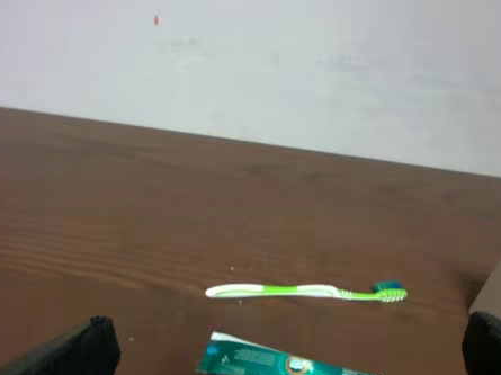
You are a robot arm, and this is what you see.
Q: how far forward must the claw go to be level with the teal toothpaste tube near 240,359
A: 11.3 cm
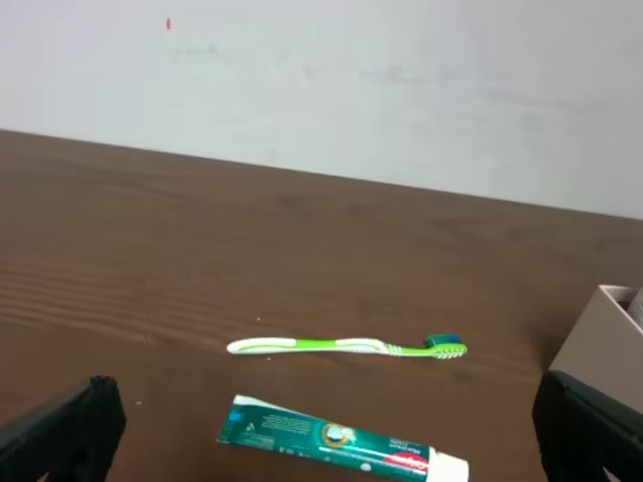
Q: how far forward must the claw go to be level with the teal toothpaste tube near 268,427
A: 11.3 cm
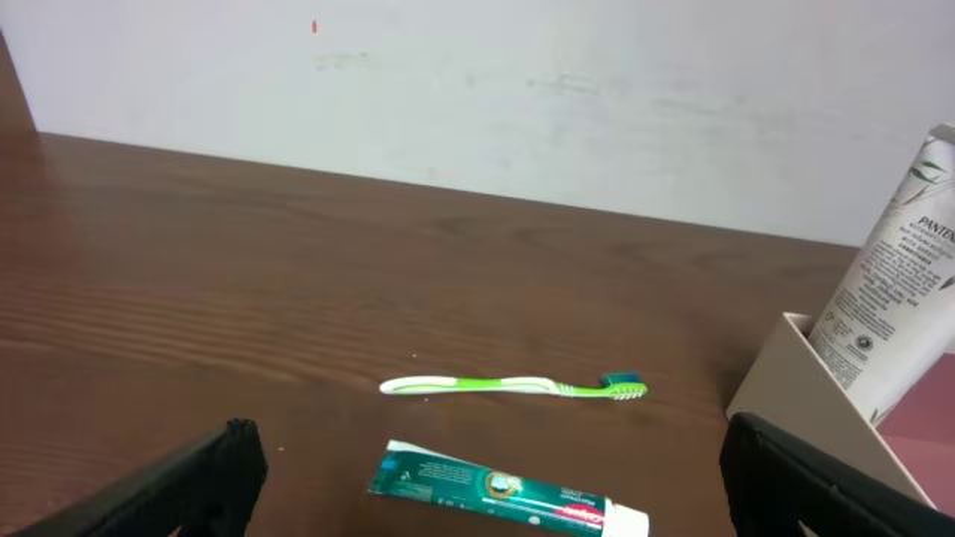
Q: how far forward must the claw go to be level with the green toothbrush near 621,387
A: 20.6 cm
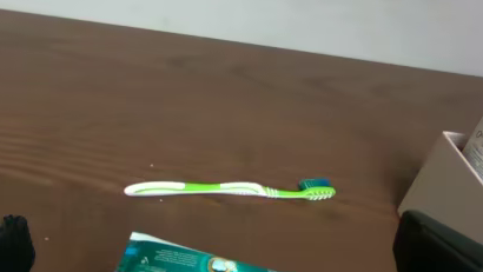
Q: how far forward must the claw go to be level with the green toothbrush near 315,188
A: 20.7 cm
